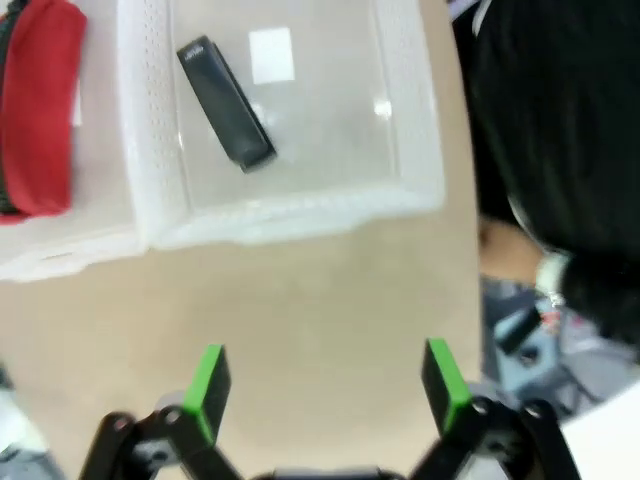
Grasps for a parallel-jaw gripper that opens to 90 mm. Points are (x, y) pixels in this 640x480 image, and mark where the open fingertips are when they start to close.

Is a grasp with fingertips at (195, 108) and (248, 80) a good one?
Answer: Yes

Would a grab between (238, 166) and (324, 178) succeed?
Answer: No

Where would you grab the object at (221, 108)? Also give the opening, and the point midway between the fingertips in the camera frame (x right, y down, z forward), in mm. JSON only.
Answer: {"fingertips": [[198, 120], [253, 87]], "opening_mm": 51, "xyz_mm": [-75, -114, 268]}

